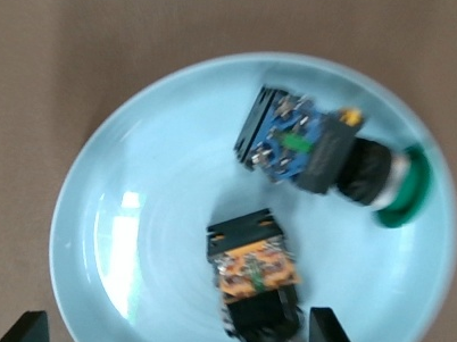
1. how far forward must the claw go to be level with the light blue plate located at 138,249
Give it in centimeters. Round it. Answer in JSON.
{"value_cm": 5}
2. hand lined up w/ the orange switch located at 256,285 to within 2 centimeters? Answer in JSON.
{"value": false}
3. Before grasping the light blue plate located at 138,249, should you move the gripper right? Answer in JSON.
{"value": false}
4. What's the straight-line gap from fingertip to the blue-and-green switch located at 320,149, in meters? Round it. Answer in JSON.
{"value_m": 0.08}
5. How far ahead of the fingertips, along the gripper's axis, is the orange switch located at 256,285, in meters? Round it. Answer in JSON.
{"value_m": 0.03}
